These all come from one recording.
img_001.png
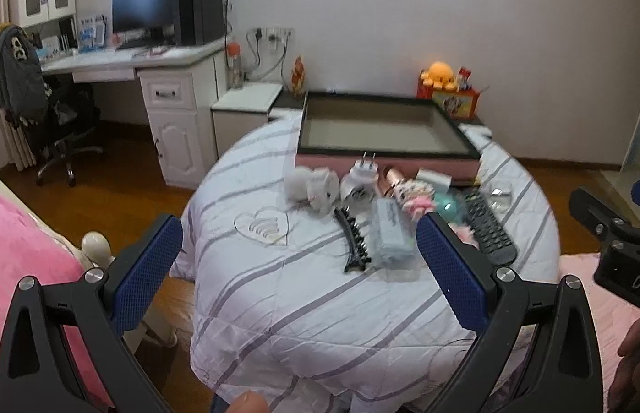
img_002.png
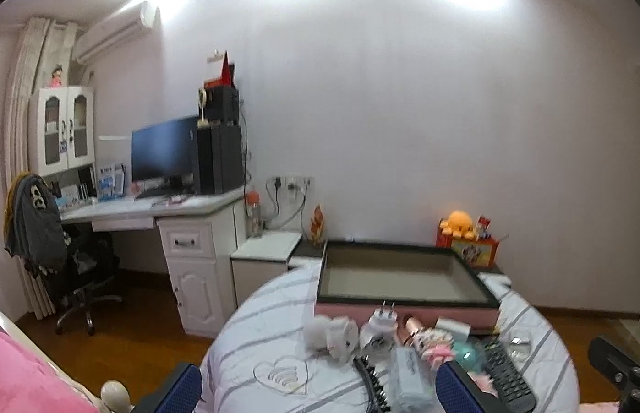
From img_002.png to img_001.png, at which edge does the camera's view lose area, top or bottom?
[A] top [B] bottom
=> [A]
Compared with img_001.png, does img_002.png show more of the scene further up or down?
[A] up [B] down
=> [A]
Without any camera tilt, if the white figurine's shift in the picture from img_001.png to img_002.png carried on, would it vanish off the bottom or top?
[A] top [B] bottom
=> [B]
